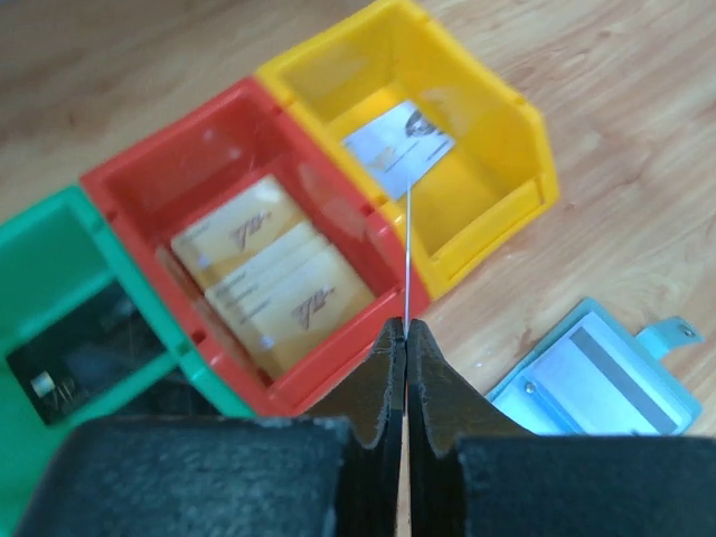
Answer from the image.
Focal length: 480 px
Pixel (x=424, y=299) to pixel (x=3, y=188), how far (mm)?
326 mm
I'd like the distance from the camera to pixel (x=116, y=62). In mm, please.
425 mm
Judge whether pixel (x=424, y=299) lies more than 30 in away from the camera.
no
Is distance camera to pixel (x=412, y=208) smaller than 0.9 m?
yes
